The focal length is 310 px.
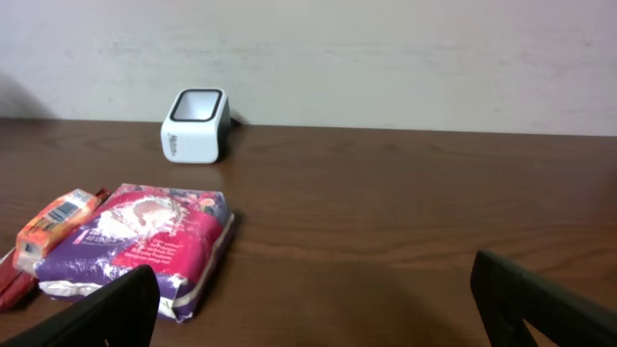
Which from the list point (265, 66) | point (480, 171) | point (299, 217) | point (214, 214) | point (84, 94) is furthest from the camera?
point (84, 94)

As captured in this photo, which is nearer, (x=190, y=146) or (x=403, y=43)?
(x=190, y=146)

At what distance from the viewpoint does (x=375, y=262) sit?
318mm

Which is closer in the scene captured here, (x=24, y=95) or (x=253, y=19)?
(x=253, y=19)

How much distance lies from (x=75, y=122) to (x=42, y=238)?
0.484 meters

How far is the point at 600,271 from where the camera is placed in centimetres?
30.5

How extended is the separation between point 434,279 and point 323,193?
6.93 inches

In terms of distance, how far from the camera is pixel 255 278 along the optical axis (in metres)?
0.302

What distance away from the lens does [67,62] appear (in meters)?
0.598

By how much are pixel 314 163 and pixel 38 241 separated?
0.340 meters

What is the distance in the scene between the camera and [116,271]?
24.1 centimetres

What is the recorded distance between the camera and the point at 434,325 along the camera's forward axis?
0.849 feet

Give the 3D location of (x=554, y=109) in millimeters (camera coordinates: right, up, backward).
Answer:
(448, 113, -557)

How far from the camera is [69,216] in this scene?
0.291 metres

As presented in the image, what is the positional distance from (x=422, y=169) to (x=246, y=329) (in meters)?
0.342

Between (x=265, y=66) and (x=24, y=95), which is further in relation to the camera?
(x=24, y=95)

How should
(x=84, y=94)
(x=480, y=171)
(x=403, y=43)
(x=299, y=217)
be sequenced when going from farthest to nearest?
(x=84, y=94) → (x=403, y=43) → (x=480, y=171) → (x=299, y=217)

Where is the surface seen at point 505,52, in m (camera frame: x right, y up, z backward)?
(0.334, 0.200, -0.517)

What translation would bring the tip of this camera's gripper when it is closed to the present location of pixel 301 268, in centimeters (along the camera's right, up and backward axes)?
(-0.4, -6.1, -21.7)

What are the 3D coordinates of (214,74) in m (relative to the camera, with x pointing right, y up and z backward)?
(-0.170, 0.182, -0.583)

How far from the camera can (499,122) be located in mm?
578

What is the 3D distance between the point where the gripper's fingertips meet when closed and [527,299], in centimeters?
5.7

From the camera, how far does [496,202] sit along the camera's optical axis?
1.319ft

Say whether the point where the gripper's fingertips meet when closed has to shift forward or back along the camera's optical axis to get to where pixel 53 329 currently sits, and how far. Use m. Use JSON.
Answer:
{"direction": "back", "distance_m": 0.033}

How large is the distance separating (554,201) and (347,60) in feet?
1.223

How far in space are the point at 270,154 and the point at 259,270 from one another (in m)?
0.243

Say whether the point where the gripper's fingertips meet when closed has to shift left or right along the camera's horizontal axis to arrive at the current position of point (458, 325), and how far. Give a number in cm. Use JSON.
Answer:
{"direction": "right", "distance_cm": 12.7}
